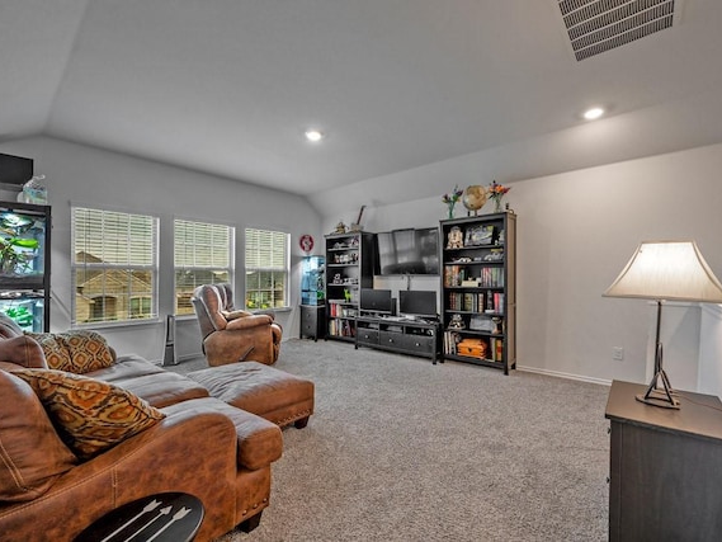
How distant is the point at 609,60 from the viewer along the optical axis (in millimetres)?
2424

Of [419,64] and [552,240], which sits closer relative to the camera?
[419,64]

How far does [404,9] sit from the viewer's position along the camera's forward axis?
6.66 feet

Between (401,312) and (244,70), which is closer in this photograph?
(244,70)

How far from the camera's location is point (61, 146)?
13.2 feet

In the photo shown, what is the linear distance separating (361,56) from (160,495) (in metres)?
2.67

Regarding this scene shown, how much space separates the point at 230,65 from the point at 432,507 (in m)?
3.12

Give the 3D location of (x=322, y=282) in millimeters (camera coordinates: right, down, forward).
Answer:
(-686, 207, 6364)

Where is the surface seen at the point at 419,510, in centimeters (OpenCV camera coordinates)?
(30, 121, 175)

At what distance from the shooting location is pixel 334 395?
3.40 m

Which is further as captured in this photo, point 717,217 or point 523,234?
point 523,234

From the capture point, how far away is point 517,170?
425 centimetres

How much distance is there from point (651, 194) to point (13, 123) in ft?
20.8

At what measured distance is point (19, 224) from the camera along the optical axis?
3375mm

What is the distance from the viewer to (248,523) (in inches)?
64.0

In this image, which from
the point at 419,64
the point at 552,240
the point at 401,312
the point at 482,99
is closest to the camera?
the point at 419,64

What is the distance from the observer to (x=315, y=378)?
155 inches

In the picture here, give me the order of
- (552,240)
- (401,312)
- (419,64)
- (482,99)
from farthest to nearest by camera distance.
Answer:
(401,312), (552,240), (482,99), (419,64)

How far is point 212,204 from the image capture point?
5270 mm

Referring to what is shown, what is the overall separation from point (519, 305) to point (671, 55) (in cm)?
281

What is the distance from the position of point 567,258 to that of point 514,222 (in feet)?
2.47

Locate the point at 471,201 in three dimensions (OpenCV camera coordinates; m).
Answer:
(1.41, -0.89, 4.42)

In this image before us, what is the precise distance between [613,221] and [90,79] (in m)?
5.07
